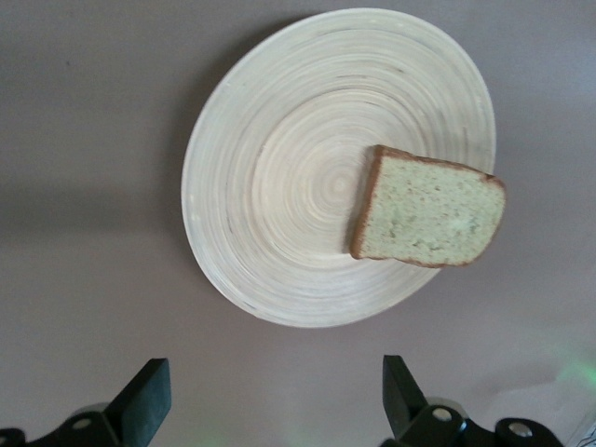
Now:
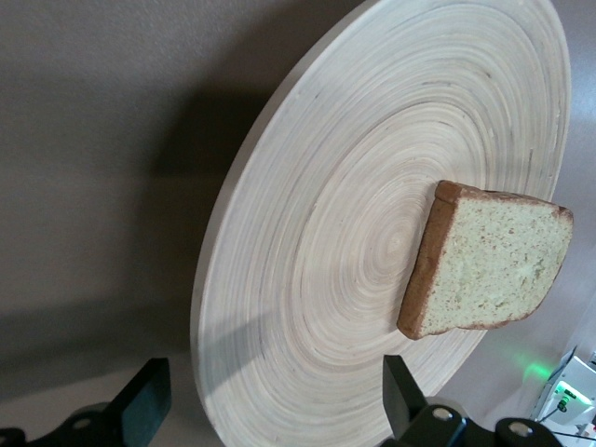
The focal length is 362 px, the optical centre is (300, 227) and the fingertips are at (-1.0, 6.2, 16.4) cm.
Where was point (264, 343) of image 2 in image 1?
[231, 223]
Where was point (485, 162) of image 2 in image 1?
[422, 135]
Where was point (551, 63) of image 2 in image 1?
[455, 62]
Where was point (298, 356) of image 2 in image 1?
[259, 242]
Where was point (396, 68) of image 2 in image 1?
[308, 68]
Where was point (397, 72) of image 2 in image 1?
[310, 70]
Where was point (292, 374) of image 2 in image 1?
[255, 253]
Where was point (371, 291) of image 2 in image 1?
[321, 217]
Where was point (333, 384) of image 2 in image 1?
[289, 273]
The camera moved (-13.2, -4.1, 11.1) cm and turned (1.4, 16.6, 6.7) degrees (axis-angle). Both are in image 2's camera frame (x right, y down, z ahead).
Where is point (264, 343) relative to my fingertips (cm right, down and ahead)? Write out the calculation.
In image 1: (231, 223)
Lens distortion: small
Without the rotation = (231, 223) rotated by (-1.4, -16.6, -6.7) degrees = (113, 247)
Parallax in x = 113 - 264 = -151 px
Pixels from centre = 113 - 300 = -187 px
Depth = (focal length × move right - pixels from centre × move ahead) / parallax = (362 × (-13.2) - (-187) × 11.1) / (-151) = (-4778.4 - (-2075.7)) / (-151) = -2702.7 / (-151) = 17.9 cm
Right of the camera = (x - centre x) × depth / focal length = (264 - 300) × 17.9 / 362 = -1.8 cm
Down from the camera = (y - centre y) × depth / focal length = (343 - 227) × 17.9 / 362 = 5.7 cm
From the fingertips = (right, down, depth) - fingertips = (-1.8, 5.7, 17.9) - (-1.0, 6.2, 16.4) = (-0.8, -0.5, 1.5) cm
Between the fingers? no
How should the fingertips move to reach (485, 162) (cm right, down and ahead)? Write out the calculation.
In image 1: (422, 135)
Lens distortion: small
Without the rotation = (422, 135) rotated by (-1.4, -16.6, -6.7) degrees = (302, 142)
Parallax in x = 302 - 485 = -183 px
Pixels from centre = 302 - 300 = 2 px
Depth = (focal length × move right - pixels from centre × move ahead) / parallax = (362 × (-13.2) - 2 × 11.1) / (-183) = (-4778.4 - 22.2) / (-183) = -4800.6 / (-183) = 26.2 cm
Right of the camera = (x - centre x) × depth / focal length = (485 - 300) × 26.2 / 362 = 13.4 cm
Down from the camera = (y - centre y) × depth / focal length = (162 - 227) × 26.2 / 362 = -4.7 cm
From the fingertips = (right, down, depth) - fingertips = (13.4, -4.7, 26.2) - (-1.0, 6.2, 16.4) = (14.4, -10.9, 9.8) cm
Between the fingers? no
